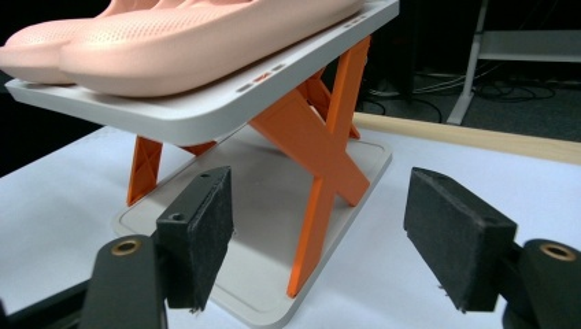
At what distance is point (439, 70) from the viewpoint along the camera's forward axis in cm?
205.6

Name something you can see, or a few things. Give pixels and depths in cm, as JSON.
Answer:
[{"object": "slippers", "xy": [184, 34], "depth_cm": 13.7}]

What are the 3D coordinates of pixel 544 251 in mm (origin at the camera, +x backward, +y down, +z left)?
(-63, 18, -54)

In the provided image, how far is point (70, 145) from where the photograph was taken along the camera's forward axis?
1.767 ft

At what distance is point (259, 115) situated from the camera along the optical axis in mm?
144

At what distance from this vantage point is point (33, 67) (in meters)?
0.182

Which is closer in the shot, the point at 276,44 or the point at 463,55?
the point at 276,44

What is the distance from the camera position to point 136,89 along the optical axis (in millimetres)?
134

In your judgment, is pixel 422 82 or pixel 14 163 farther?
pixel 422 82

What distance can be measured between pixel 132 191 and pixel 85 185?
132mm

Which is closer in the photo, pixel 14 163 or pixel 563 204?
pixel 563 204

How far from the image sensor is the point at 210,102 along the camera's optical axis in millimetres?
130

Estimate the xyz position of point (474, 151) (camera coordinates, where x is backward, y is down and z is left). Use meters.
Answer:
(-0.348, -0.015, -0.217)

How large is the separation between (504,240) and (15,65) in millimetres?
261

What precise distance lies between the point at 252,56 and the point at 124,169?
1.206ft

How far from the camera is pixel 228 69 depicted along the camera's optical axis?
15.5cm

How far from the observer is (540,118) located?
151.9 centimetres

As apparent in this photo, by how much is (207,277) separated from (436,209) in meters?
0.066
